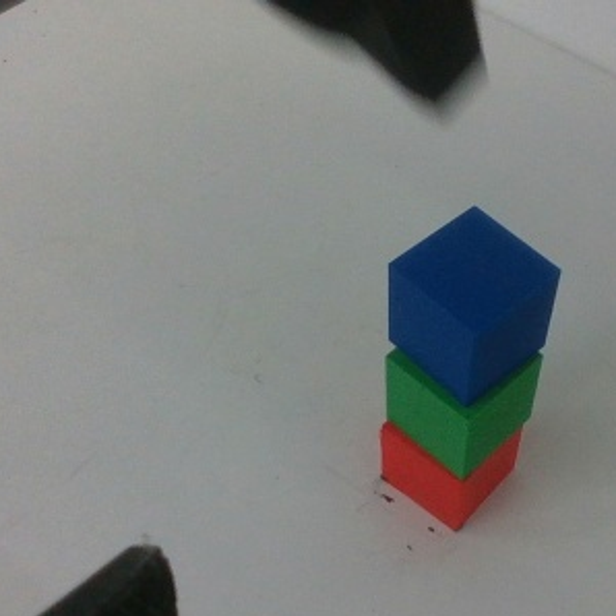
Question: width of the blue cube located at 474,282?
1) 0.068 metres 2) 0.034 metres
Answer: 1)

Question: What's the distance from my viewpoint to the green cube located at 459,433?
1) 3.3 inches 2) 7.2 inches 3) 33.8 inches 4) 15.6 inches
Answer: 4)

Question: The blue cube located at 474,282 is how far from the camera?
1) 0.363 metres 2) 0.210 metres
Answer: 1)

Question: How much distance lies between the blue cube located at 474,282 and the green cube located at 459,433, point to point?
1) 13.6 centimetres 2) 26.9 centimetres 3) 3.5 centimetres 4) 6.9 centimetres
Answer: 4)

